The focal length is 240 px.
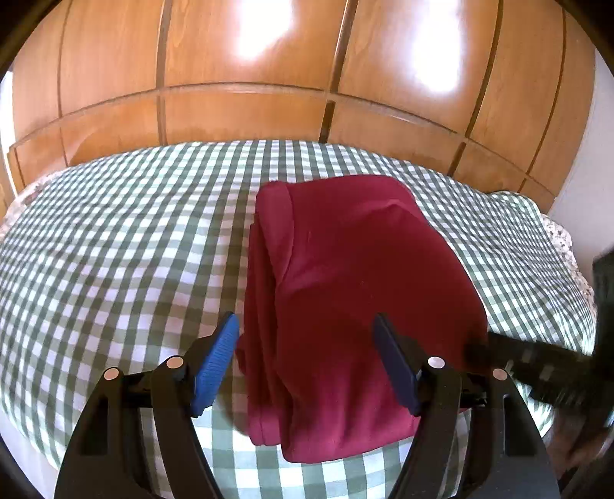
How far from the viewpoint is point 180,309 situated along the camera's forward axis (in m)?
0.186

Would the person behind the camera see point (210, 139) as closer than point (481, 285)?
No

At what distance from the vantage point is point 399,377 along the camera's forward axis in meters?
0.076

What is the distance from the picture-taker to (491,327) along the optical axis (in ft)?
0.744

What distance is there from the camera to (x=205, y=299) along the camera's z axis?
20.1cm

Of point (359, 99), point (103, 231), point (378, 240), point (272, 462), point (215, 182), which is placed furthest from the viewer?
point (359, 99)

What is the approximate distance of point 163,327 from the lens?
0.168 meters

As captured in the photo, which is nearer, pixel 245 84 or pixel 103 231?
pixel 103 231

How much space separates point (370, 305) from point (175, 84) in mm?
595

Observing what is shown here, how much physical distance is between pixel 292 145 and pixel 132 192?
0.332m

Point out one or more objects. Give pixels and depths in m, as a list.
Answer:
- green-and-white checked bedcover [115,250]: 0.218 m
- red garment [345,261]: 0.167 m
- wooden wardrobe [250,77]: 0.395 m

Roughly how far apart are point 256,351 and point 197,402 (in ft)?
0.267

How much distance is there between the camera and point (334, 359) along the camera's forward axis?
11.8cm

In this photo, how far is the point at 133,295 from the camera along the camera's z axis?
7.21 inches

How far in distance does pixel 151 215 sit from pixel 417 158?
62.2 cm

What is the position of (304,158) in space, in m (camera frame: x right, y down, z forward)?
(-0.004, -0.196, 0.432)

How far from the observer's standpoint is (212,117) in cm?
44.9

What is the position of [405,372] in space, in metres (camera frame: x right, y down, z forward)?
(0.035, 0.040, 0.073)
